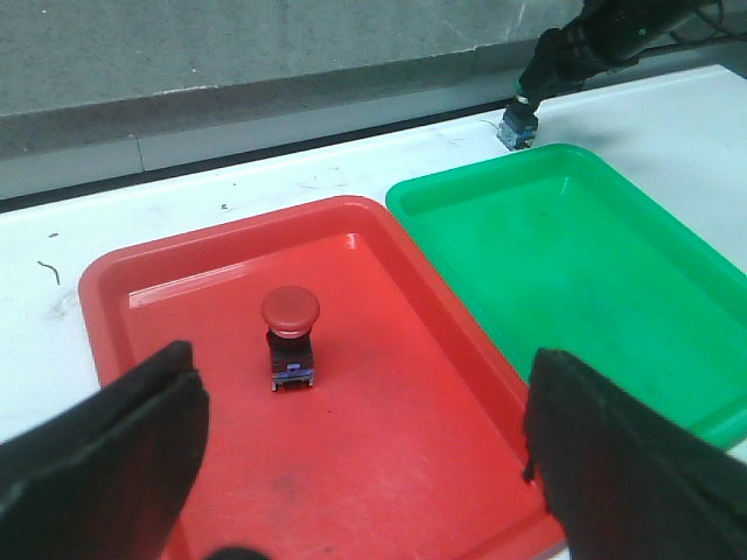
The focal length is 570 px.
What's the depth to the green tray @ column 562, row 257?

550 mm

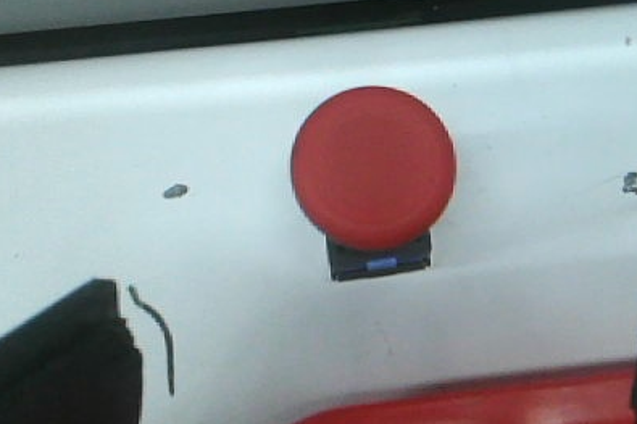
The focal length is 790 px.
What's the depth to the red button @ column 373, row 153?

183 mm

